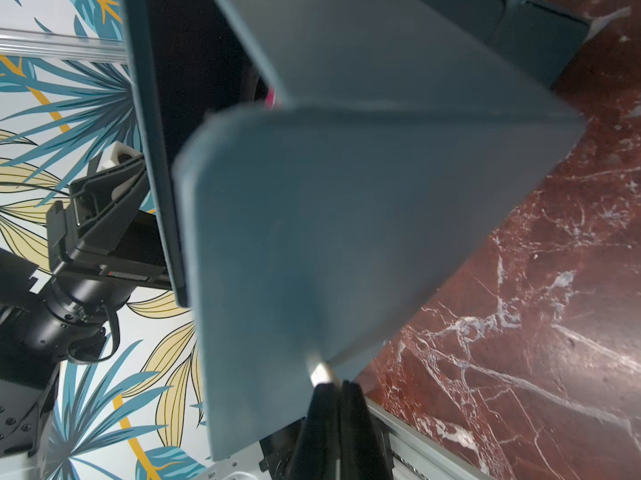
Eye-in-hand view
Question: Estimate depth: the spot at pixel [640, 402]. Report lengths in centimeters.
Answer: 17.2 cm.

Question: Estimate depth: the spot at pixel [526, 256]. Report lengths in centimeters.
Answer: 21.7 cm.

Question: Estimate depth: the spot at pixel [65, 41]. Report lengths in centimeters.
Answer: 65.6 cm.

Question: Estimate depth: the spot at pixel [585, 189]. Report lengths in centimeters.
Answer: 17.7 cm.

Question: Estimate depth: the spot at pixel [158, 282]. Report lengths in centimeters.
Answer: 29.2 cm.

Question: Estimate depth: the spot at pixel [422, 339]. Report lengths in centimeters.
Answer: 33.6 cm.

